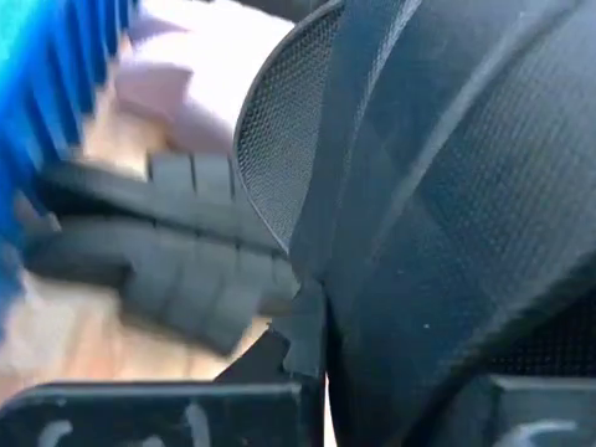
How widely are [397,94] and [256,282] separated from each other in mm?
199

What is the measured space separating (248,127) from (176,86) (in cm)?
20.2

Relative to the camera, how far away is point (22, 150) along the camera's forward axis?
0.686ft

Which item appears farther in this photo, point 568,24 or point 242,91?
point 242,91

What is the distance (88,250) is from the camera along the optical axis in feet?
0.735

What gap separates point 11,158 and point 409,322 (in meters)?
0.218

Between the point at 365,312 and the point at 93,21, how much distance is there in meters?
0.282

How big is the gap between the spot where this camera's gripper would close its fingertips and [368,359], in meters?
0.038

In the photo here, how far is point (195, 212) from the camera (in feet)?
0.827

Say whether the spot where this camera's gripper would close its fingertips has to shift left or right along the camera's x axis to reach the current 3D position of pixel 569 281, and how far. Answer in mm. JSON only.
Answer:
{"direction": "right", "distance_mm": 20}

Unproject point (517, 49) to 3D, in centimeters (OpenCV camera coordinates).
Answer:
(2.8, -2.3, 5.2)

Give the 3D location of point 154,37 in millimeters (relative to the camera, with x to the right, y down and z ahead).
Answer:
(-109, -140, 302)

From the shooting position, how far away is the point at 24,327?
11.32 inches

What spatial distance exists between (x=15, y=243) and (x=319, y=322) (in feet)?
0.752

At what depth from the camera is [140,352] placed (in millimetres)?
309

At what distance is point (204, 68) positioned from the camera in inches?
11.53

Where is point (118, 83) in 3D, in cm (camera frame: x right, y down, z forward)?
(-13.7, -10.6, 30.5)

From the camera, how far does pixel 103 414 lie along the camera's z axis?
0.114ft

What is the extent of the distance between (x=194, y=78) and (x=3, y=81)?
14.0 cm

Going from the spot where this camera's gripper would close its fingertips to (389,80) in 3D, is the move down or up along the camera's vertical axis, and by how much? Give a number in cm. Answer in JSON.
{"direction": "up", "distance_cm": 4.7}

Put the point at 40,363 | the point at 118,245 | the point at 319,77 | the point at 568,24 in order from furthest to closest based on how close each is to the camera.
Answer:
1. the point at 40,363
2. the point at 118,245
3. the point at 319,77
4. the point at 568,24

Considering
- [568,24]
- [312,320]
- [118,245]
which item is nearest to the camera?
[568,24]

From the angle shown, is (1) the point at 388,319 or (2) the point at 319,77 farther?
(2) the point at 319,77

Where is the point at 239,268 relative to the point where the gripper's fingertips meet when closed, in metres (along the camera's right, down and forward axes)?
(-0.047, 0.009, 0.145)

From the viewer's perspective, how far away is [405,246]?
2.57 inches

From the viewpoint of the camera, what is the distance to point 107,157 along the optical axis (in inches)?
13.32

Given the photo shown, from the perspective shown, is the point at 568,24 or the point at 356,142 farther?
the point at 356,142
